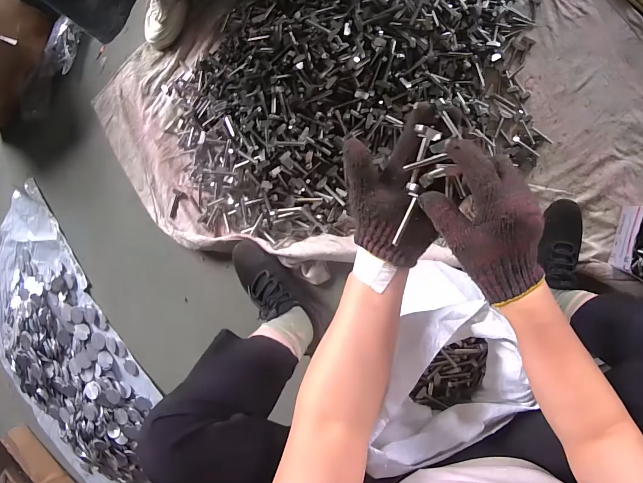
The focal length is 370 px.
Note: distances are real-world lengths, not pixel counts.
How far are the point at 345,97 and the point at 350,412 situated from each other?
473 mm

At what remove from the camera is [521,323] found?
0.290m

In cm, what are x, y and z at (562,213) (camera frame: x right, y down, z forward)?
(41.0, -4.7, 54.3)

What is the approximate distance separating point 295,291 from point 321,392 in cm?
31.5

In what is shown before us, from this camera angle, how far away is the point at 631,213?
52.8 cm

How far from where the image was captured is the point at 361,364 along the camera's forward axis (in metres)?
0.338

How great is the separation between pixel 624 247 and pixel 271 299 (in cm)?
65.6

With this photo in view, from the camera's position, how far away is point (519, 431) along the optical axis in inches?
15.44

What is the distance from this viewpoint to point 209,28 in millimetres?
707

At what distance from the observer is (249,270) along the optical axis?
0.659 meters

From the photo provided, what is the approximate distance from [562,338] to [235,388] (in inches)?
13.35

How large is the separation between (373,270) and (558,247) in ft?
1.258

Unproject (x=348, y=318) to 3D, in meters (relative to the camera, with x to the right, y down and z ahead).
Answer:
(0.025, 0.074, 0.352)

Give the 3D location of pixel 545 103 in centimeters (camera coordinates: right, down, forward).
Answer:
(40.9, -26.3, 57.3)

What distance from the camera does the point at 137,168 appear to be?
0.750m

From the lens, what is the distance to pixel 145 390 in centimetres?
79.6

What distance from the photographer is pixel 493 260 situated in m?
0.280
